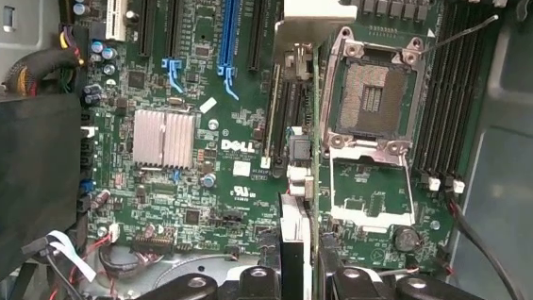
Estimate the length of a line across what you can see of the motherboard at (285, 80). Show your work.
True size ≈ 30.8 cm
Opposite edges: (87, 71), (482, 90)
Apparent size = √((482 - 87)² + (90 - 71)²) = 395 px
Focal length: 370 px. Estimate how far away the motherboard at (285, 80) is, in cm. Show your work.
Depth = focal length · true size / apparent size = 370 · 30.8 / 395 = 28.9 cm
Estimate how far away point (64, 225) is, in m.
0.257
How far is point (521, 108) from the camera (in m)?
0.259
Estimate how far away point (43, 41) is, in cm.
25.1
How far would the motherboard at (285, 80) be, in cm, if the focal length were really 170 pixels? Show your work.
Depth = focal length · true size / apparent size = 170 · 30.8 / 395 = 13.3 cm
